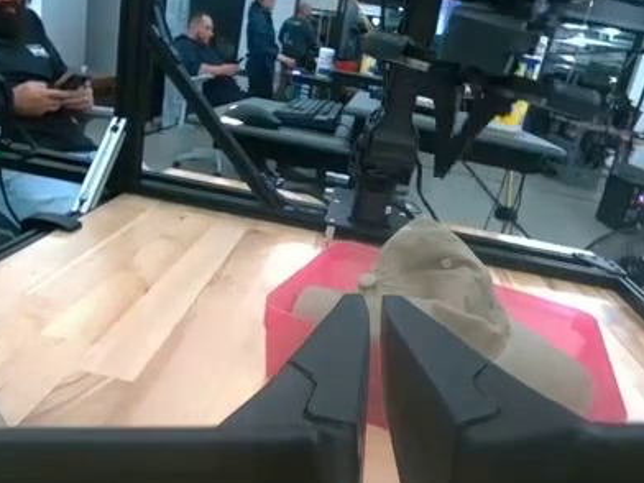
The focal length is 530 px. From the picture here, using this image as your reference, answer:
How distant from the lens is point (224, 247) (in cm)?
65.7

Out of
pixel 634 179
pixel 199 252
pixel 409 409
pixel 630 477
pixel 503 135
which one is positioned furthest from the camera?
pixel 634 179

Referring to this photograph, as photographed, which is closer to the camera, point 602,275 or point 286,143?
point 602,275

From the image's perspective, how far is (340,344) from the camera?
7.9 cm

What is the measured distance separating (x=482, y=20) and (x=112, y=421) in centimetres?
35.8

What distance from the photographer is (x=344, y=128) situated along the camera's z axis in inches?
48.78

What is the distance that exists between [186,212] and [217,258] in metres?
0.16

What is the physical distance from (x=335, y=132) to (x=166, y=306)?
0.80m

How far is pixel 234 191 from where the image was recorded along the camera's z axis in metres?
0.83

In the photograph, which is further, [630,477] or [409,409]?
[409,409]

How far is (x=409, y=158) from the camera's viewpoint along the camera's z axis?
2.327ft

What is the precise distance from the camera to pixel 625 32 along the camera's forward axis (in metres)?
4.50

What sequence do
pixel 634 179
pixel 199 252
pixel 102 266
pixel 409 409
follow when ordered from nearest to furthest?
pixel 409 409 → pixel 102 266 → pixel 199 252 → pixel 634 179

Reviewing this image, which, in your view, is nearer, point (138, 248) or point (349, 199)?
point (138, 248)

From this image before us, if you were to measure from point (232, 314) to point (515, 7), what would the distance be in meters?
0.35

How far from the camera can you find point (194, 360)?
0.43 metres

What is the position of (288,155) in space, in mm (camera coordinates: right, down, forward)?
(-72, -184, 1127)

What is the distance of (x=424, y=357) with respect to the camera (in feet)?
0.25

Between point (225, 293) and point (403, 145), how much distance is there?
0.32 metres

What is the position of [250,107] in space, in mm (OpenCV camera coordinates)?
(-160, -300, 1182)

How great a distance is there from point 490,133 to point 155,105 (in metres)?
0.66

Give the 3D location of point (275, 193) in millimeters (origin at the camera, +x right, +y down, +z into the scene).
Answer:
(-70, -73, 794)

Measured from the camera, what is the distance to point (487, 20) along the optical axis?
0.34 metres
